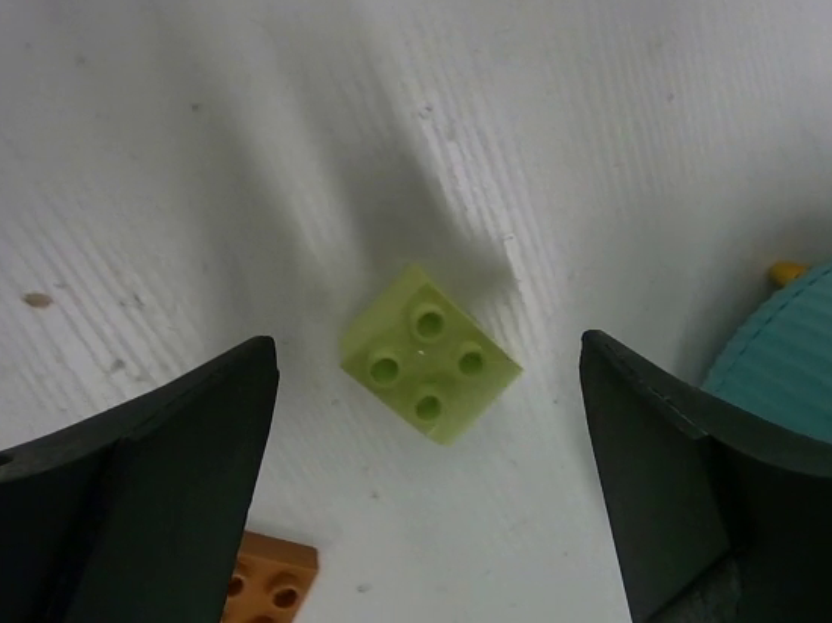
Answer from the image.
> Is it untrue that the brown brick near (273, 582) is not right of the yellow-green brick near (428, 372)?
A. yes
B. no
B.
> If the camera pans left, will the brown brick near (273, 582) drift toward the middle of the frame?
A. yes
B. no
A.
